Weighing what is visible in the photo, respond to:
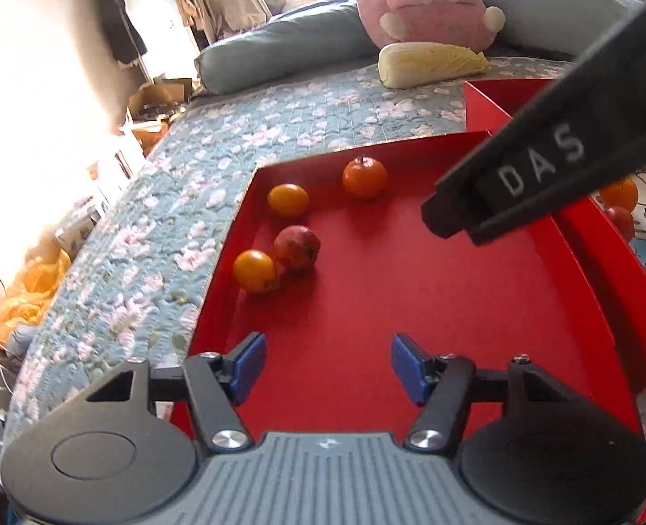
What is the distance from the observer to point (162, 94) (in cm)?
181.3

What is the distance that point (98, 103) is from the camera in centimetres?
144.8

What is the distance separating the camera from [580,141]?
4.1cm

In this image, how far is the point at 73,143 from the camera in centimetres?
125.8

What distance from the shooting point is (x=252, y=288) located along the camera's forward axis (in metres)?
0.239

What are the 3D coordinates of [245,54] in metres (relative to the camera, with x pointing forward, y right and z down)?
(0.690, -0.192, -0.509)

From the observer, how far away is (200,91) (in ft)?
2.542

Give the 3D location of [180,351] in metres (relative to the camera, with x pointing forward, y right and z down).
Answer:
(0.226, -0.106, 0.066)

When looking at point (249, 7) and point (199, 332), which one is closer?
point (199, 332)

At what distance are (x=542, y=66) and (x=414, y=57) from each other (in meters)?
0.305

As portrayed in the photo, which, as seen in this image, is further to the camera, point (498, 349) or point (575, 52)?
point (575, 52)

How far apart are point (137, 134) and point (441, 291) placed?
6.326 ft

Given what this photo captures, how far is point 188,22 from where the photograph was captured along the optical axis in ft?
5.068

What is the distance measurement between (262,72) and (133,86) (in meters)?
1.720

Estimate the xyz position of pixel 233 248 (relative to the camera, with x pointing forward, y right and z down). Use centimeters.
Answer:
(26.2, -7.2, -1.1)

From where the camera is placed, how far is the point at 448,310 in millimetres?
201

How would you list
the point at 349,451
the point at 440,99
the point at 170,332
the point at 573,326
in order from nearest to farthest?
the point at 349,451 < the point at 573,326 < the point at 170,332 < the point at 440,99

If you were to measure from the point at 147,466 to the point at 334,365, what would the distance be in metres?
0.155

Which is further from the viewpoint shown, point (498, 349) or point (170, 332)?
point (170, 332)

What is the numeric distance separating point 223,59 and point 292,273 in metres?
0.714

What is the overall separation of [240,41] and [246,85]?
12.4cm

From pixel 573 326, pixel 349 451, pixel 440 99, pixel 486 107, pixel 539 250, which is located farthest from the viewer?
pixel 440 99

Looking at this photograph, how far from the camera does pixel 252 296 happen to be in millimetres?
250
